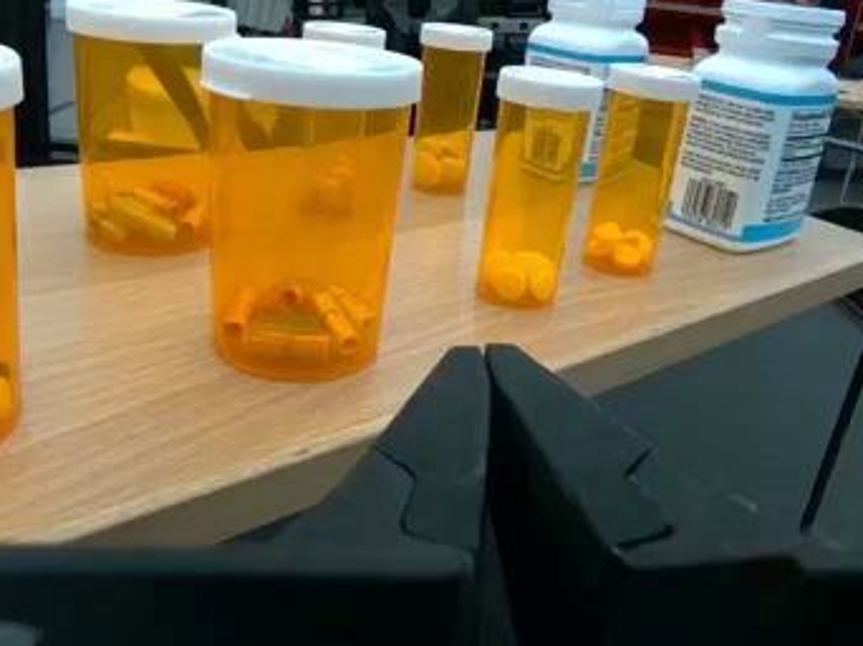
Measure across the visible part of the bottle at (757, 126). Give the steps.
Real size ≈ 8.3 cm
Opposite edges: (733, 251), (781, 3)
Apparent size = √((781 − 733)² + (251 − 3)²) = 253 px
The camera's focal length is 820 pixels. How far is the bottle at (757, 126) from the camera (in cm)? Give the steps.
Depth = focal length × real size / apparent size = 820 × 8.3 / 253 = 26.9 cm
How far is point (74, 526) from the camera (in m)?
0.12
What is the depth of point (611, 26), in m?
0.33
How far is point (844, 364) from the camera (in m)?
0.55
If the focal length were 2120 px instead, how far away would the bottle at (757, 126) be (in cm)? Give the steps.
Depth = focal length × real size / apparent size = 2120 × 8.3 / 253 = 69.5 cm
